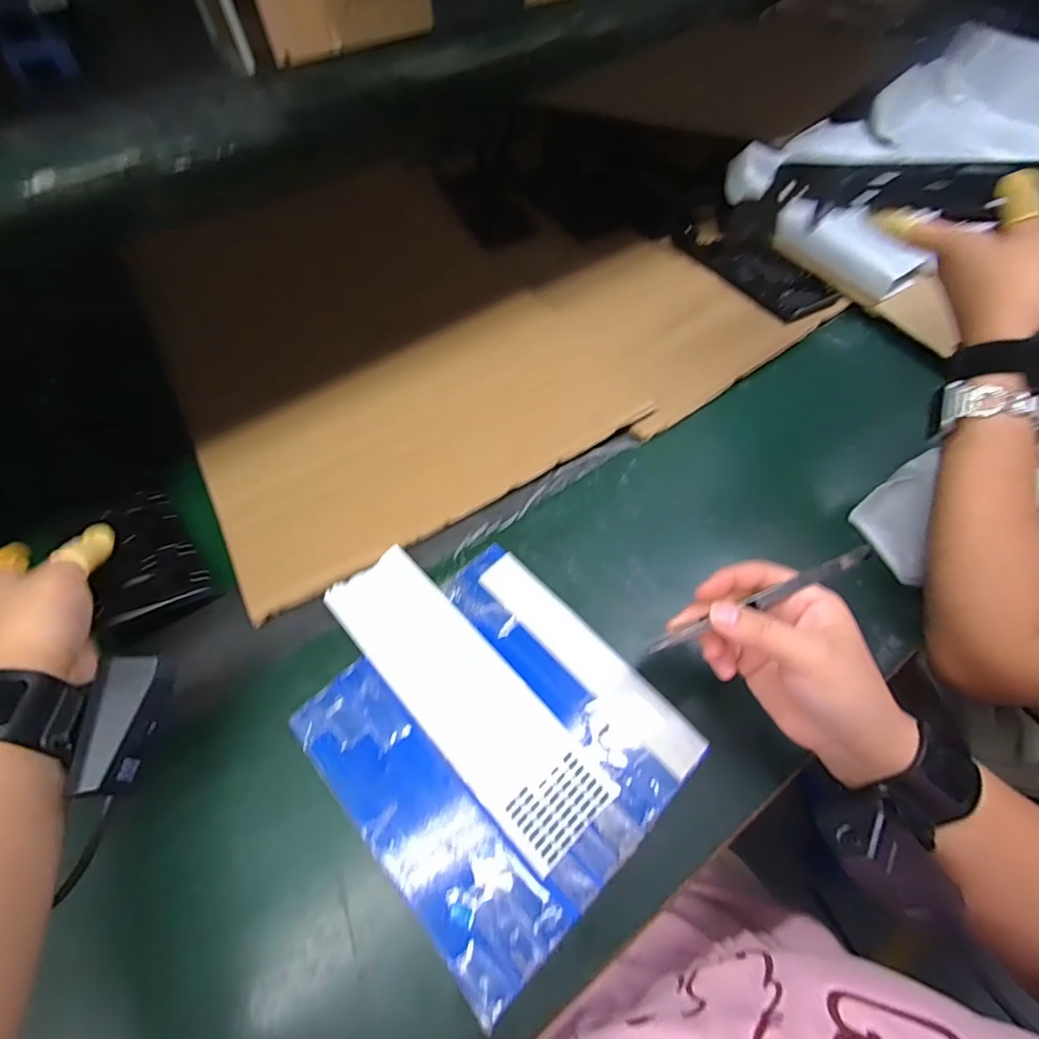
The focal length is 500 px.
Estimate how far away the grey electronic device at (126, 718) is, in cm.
26.8
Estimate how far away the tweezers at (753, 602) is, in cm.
28.3
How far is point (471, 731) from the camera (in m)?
0.339
